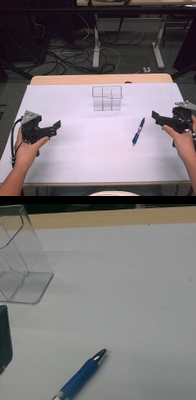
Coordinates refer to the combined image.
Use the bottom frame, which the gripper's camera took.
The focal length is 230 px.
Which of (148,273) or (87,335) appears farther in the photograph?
(148,273)

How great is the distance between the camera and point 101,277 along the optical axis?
11.70 inches

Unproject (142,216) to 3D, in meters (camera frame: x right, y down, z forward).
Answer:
(0.081, -0.157, 0.420)

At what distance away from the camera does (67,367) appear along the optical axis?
22.2 centimetres

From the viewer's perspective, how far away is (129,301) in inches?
10.30

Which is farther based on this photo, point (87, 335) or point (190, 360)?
point (87, 335)

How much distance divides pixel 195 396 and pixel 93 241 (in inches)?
10.04

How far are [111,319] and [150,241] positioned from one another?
5.63 inches

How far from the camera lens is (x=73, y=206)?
5.938 ft

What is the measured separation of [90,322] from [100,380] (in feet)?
0.218

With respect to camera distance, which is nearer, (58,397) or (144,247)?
(58,397)

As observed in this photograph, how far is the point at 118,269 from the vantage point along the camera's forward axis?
301mm

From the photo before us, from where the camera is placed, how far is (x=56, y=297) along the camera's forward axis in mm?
290

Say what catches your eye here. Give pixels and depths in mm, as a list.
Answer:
- pen [75,388]: 198 mm

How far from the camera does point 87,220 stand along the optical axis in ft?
1.474

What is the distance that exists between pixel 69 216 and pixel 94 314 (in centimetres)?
29.5

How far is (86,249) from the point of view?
1.135ft

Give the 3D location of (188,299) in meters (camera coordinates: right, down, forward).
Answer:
(0.098, -0.003, 0.246)
